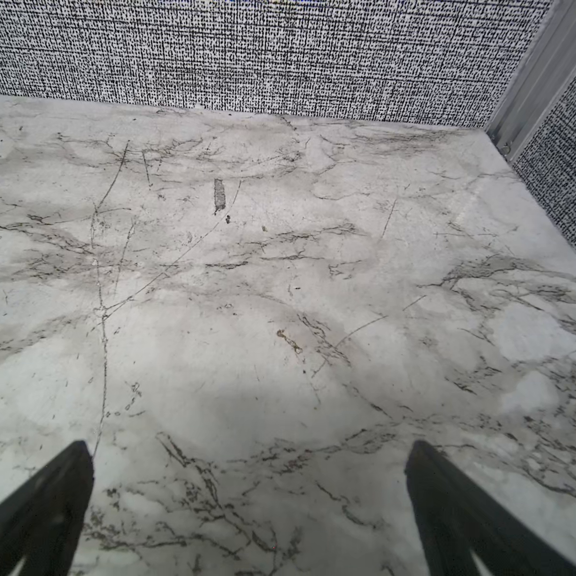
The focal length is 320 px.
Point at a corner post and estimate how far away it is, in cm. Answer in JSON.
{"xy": [536, 70], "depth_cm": 36.1}
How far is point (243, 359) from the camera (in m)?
0.189
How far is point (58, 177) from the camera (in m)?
0.285
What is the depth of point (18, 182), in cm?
27.9
